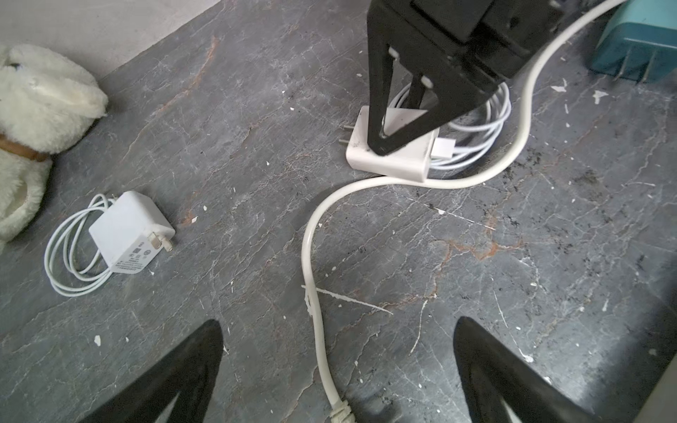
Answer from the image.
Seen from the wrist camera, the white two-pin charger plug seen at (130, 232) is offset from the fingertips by 17.7 centimetres left.
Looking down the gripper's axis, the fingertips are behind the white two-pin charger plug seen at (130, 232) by 11.1 centimetres.
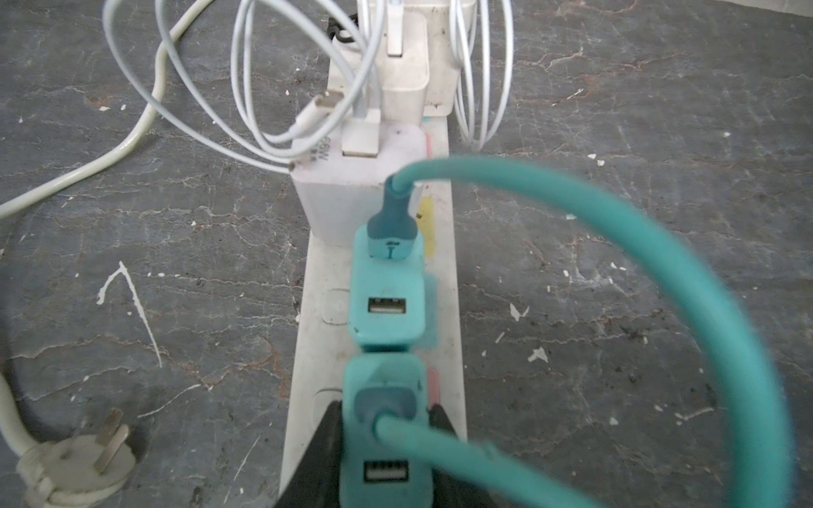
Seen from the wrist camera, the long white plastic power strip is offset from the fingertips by 2.8 centimetres left.
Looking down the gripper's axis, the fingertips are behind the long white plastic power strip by 3.8 centimetres.
